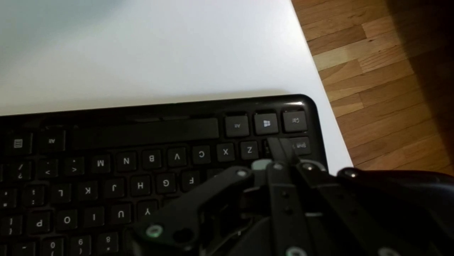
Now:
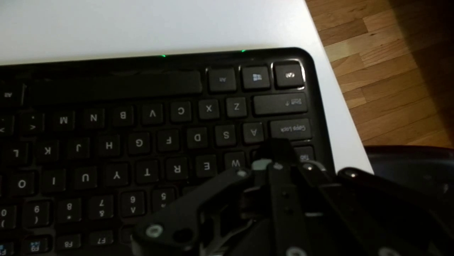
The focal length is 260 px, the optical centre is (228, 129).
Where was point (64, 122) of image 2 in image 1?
[101, 165]
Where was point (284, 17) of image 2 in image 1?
[290, 64]
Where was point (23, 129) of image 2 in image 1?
[66, 171]
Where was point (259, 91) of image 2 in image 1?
[269, 135]
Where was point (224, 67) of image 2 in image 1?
[239, 114]
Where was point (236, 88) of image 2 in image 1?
[249, 133]
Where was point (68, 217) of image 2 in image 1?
[107, 248]
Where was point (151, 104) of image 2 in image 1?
[176, 148]
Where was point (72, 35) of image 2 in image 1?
[103, 81]
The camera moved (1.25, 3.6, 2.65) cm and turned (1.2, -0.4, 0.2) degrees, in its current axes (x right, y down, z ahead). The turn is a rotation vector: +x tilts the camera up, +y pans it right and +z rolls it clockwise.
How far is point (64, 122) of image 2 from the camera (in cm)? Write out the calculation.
Same point in image 1: (101, 165)
Lens distortion: small
With the camera's turn undone = (101, 165) rotated by (-1.2, 0.4, -0.2) degrees = (103, 171)
Shift in y = 171 - 122 = 49 px
Pixels from centre = 171 - 129 = 42 px
Depth = (focal length × move down - pixels from centre × move ahead) / shift = (260 × 3.6 - 42 × 2.65) / 49 = (936 - 111.3) / 49 = 824.7 / 49 = 16.8 cm
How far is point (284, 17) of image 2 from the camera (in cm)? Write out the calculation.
Same point in image 1: (290, 64)
Lens distortion: small
With the camera's turn undone = (290, 64) rotated by (-1.2, 0.4, -0.2) degrees = (291, 69)
Shift in y = 69 - 17 = 52 px
Pixels from centre = 69 - 129 = -60 px
Depth = (focal length × move down - pixels from centre × move ahead) / shift = (260 × 3.6 - (-60) × 2.65) / 52 = (936 - (-159)) / 52 = 1095 / 52 = 21.1 cm
